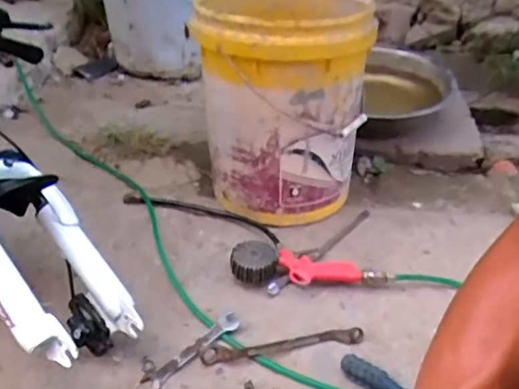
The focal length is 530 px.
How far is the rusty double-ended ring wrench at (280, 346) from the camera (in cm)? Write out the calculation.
Edge pixels: (200, 356), (363, 333)
Actual span across the view ≈ 23.1 cm
Span in the image = √((363 − 200)² + (356 − 333)²) = 165 px
Distance from the camera = focal length × actual span ÷ span in the image = 530 × 23.1 ÷ 165 = 74.2 cm
